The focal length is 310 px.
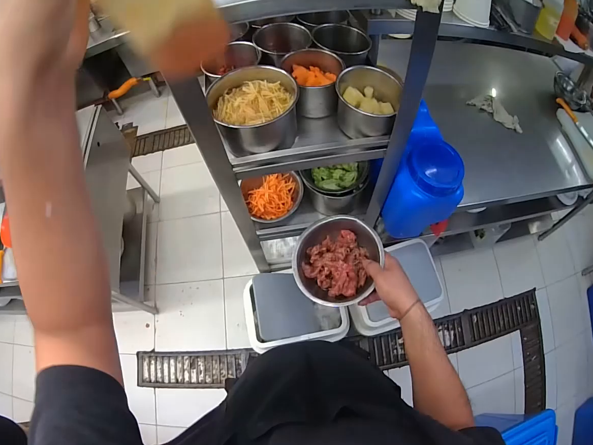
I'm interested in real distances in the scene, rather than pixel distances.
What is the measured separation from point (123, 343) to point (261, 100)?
5.178 ft

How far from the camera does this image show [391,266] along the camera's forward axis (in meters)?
0.545

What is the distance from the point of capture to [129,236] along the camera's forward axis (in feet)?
4.825

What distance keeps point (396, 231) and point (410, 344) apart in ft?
1.066

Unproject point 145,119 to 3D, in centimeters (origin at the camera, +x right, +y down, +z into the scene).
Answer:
(-115.2, -82.8, 215.8)

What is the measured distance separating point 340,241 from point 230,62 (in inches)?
16.86

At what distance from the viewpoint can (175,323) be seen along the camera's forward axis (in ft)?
4.898

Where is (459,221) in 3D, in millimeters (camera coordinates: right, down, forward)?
(715, -8, 1222)

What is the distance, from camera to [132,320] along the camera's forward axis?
156.2 centimetres

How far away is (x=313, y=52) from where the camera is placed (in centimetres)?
52.9

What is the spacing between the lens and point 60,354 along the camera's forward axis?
20.8 centimetres

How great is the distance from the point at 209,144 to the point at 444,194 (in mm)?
468

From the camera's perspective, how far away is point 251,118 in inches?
19.16

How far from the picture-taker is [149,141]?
2060 millimetres

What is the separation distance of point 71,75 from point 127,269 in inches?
57.74

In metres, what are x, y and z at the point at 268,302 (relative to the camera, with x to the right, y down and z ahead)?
(-0.075, 0.230, 0.881)

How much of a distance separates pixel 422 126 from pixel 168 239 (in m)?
1.523

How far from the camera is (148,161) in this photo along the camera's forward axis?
1.921 m
